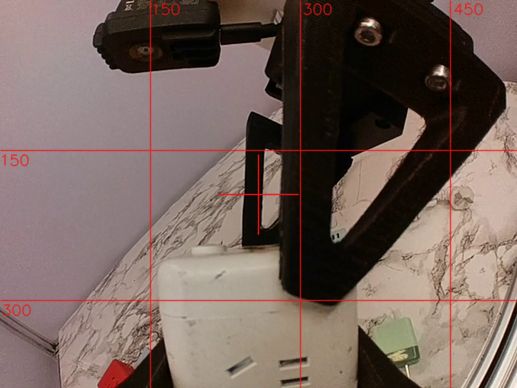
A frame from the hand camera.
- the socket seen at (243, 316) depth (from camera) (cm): 6
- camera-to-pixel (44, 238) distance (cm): 52
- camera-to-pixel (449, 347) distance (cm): 19
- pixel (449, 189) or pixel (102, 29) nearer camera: pixel (102, 29)
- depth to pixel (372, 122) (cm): 12
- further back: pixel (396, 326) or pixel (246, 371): pixel (396, 326)
